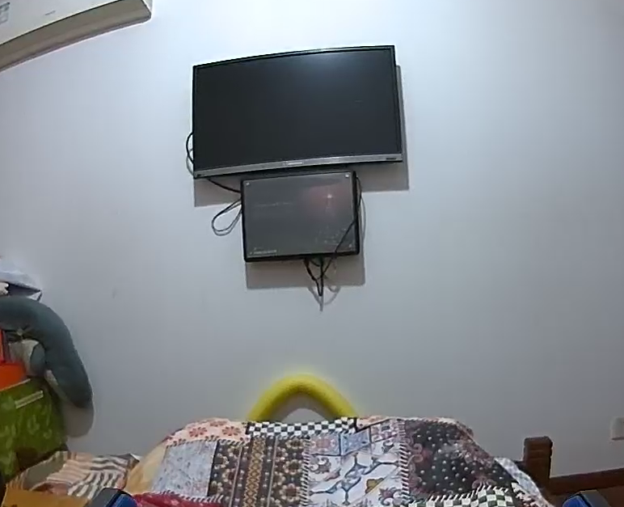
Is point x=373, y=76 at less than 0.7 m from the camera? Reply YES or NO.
NO.
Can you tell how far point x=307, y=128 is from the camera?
1.71 m.
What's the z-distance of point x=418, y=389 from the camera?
1.72 m.
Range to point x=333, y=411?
1.72 m.
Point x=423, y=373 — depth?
1.72 m.
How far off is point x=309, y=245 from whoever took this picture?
1.70 m.
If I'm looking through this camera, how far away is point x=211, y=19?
1.83 m.
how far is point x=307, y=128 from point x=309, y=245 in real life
0.41 m.
